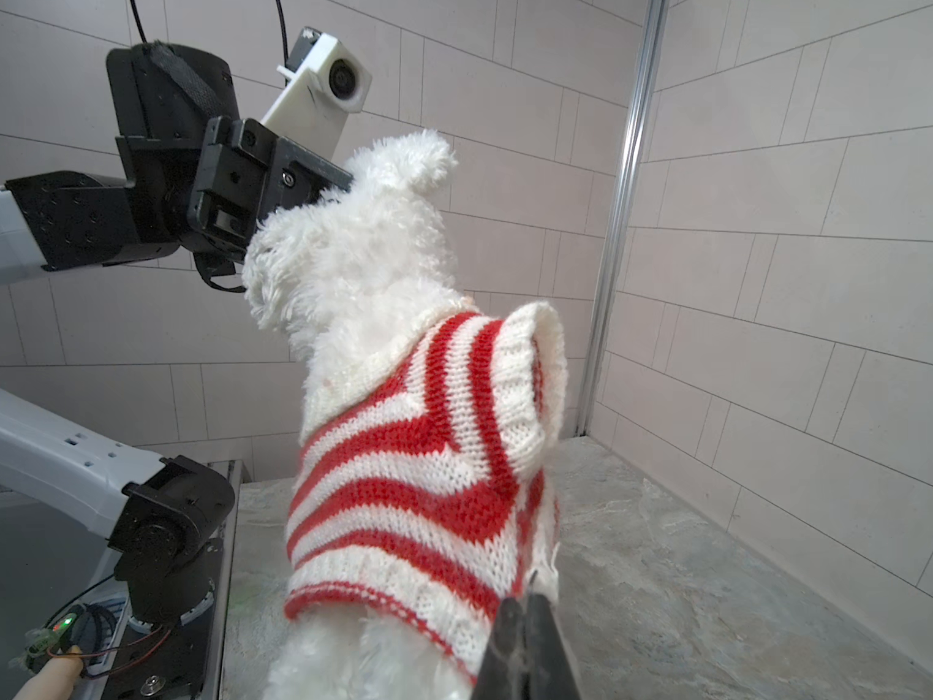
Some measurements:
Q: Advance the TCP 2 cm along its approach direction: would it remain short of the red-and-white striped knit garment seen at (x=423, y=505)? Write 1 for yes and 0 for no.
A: 1
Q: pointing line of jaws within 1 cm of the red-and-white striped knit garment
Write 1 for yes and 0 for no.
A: 0
